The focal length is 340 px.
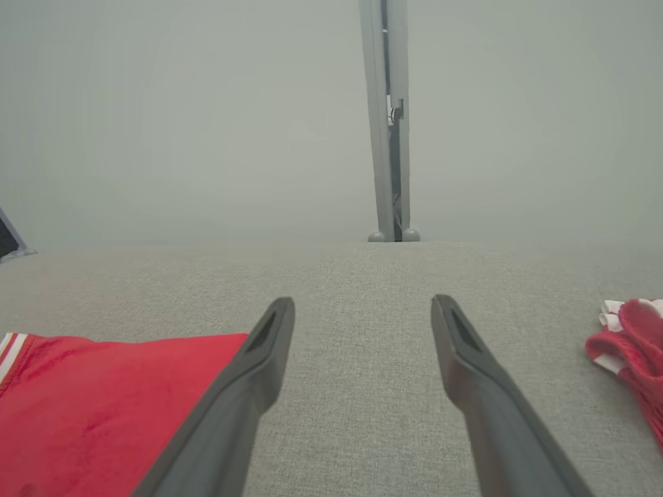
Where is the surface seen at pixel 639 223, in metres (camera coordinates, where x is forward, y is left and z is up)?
(0.624, -0.612, 0.053)

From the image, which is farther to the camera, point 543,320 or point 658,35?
point 658,35

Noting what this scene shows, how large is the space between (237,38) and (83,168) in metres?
0.486

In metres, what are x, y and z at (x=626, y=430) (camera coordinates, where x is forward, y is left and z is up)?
(0.189, -0.187, -0.115)

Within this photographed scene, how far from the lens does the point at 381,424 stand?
21.7cm

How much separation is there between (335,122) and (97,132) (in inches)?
20.53

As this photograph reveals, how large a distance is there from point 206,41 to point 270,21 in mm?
126

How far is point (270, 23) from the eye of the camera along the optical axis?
24.50 inches

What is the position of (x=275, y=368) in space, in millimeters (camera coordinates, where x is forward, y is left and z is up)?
(83, 14, -30)

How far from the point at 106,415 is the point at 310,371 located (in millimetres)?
136

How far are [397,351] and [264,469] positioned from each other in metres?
0.127

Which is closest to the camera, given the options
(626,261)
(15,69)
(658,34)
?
(626,261)

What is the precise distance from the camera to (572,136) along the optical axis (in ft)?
1.929

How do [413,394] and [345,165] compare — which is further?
[345,165]

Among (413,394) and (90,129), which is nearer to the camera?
(413,394)

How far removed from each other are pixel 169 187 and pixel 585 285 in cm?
81.6

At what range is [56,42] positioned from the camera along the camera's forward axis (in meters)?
0.704

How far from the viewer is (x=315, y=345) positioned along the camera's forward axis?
0.288 m

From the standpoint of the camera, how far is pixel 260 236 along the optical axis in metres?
0.833

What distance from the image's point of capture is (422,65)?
0.603m

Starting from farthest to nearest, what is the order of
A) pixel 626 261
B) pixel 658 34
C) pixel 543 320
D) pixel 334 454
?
pixel 658 34 → pixel 626 261 → pixel 543 320 → pixel 334 454

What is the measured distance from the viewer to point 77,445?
20.5 centimetres

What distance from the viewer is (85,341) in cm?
31.2
